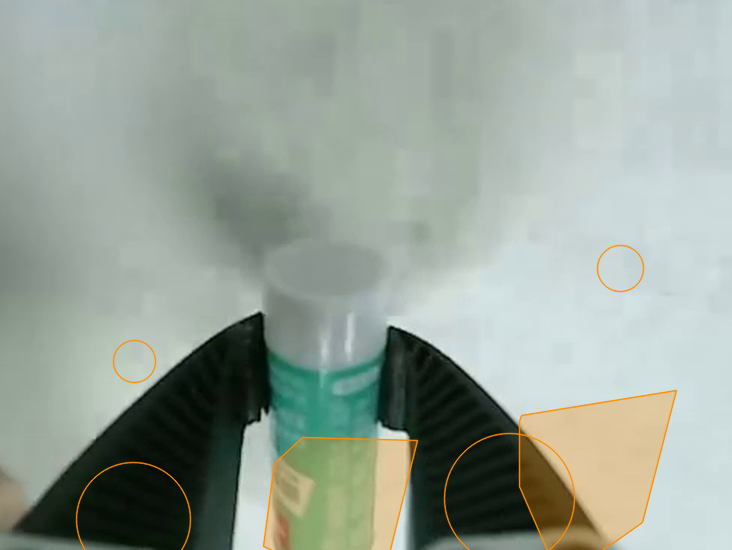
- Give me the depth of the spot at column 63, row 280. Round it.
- 0.16 meters.
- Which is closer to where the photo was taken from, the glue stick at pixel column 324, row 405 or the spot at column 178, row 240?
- The glue stick at pixel column 324, row 405.
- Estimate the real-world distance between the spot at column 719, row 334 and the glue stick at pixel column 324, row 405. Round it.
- 0.10 meters.
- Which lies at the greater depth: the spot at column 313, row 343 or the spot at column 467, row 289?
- The spot at column 467, row 289.
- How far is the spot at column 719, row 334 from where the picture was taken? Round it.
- 0.16 meters.
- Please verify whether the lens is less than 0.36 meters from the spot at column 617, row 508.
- Yes.
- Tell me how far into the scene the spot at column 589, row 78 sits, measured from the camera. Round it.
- 0.14 meters.
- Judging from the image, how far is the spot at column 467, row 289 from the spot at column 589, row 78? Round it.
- 0.05 meters.
